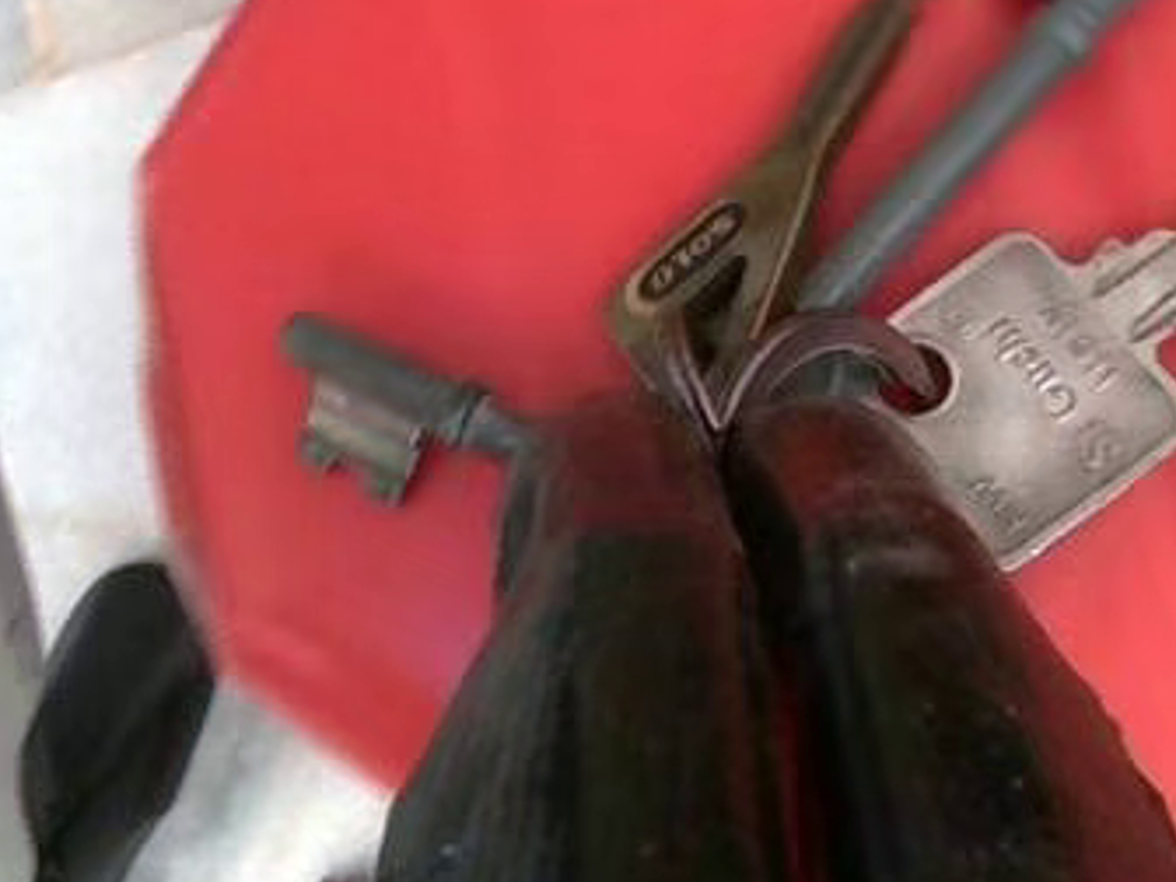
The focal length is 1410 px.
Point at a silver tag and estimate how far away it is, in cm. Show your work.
Location: (1055, 418)
Edge pixels: (941, 281), (1107, 498)
Size in pixels = sqrt((1107 - 941)^2 + (498 - 281)^2) = 273 px
Actual size ≈ 2.2 cm
Depth = focal length * actual size / size in pixels = 1410 * 2.2 / 273 = 11.4 cm
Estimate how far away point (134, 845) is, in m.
0.569
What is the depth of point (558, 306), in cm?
13.0
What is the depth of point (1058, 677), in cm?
6.5
